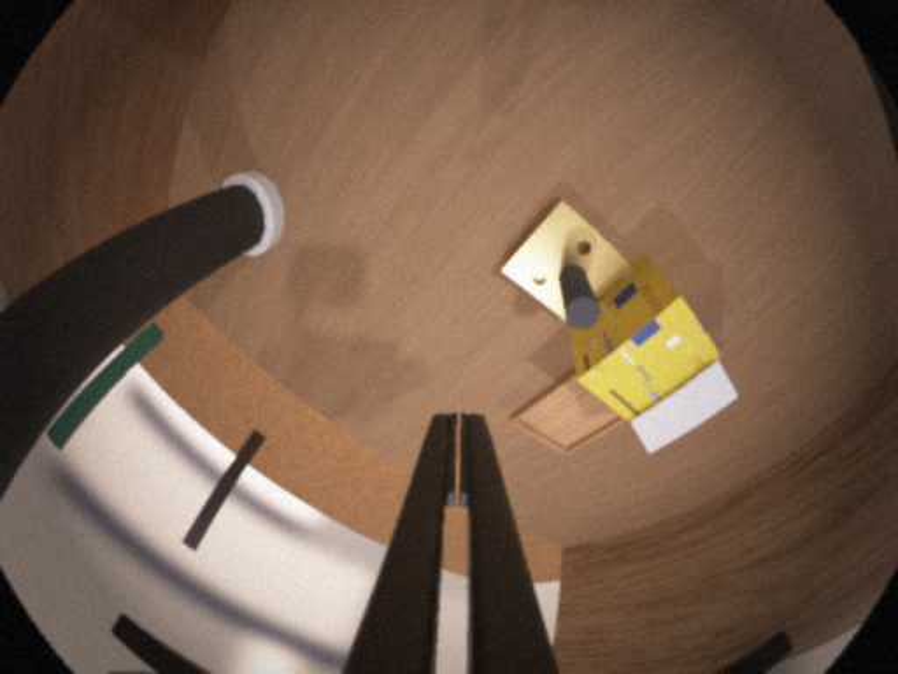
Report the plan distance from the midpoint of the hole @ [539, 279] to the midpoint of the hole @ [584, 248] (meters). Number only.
0.042
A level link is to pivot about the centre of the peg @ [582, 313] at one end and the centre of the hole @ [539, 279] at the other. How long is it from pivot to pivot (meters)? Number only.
0.026
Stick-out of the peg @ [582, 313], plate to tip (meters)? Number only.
0.053
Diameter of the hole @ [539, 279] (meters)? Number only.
0.012
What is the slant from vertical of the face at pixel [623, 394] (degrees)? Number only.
90
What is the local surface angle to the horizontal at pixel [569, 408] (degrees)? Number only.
0
